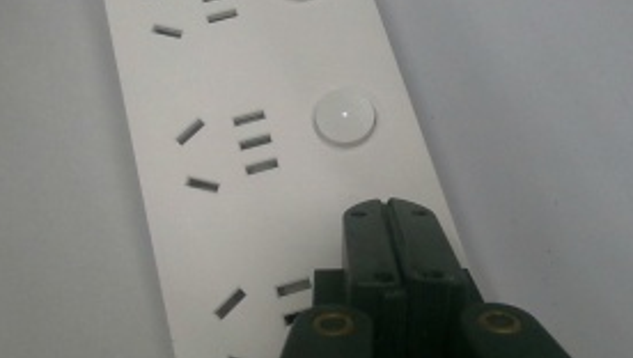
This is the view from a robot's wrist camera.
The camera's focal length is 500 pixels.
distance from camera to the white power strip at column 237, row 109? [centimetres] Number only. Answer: 12.4
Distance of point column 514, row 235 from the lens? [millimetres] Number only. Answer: 144
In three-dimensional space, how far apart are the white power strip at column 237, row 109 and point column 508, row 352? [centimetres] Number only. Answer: 8.5
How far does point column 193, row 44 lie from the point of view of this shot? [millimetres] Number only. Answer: 130
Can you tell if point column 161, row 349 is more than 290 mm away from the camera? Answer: no
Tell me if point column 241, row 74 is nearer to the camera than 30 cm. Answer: yes
